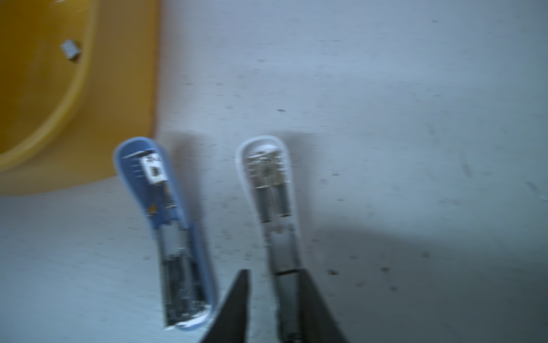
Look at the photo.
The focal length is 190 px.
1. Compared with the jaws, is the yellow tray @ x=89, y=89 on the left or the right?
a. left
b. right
a. left
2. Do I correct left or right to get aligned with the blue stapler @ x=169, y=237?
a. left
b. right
a. left
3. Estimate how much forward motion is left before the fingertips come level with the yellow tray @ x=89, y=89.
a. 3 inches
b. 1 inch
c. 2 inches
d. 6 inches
c. 2 inches
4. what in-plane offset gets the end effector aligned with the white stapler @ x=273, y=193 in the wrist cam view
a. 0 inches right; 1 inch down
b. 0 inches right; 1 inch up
b. 0 inches right; 1 inch up
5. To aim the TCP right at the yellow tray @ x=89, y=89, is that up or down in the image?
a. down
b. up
b. up
